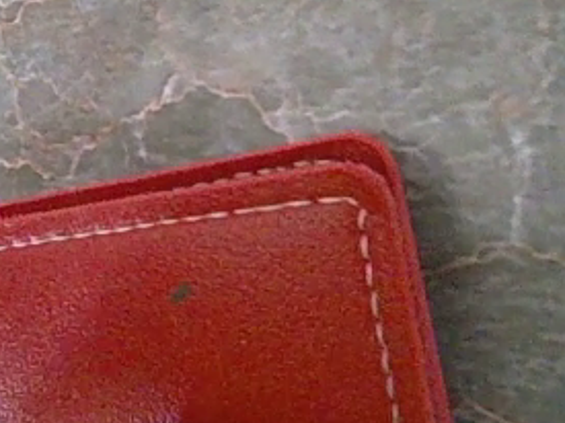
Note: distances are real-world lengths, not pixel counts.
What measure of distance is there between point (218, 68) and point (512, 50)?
0.112 ft

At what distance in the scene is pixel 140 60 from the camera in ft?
0.340

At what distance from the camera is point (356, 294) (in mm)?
83

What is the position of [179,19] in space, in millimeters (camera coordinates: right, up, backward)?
(-13, 24, -101)

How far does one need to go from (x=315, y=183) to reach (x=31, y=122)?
5.1 cm

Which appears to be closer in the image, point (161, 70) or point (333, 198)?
point (333, 198)

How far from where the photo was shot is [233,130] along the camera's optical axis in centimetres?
10.0

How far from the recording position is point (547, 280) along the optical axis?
9.0cm

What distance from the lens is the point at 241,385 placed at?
8.8 cm

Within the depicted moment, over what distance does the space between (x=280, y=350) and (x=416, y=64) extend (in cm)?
3.4

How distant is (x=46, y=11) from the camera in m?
0.108

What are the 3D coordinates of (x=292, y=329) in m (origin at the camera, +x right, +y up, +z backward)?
(0.001, -0.012, -0.085)

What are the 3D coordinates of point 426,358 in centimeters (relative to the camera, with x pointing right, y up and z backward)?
(1.4, -1.5, -8.4)

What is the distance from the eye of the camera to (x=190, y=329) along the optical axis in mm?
89

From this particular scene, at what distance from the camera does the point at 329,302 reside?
0.083 meters

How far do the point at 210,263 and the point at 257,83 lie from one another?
24 millimetres

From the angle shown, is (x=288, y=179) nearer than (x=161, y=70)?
Yes

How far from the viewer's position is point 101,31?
105 mm

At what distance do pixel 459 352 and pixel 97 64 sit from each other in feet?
0.191
